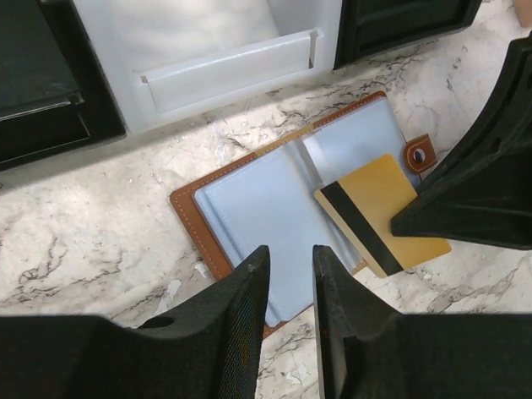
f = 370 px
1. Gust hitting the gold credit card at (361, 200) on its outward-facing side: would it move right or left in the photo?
left
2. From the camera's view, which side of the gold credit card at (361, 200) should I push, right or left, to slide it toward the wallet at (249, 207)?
right
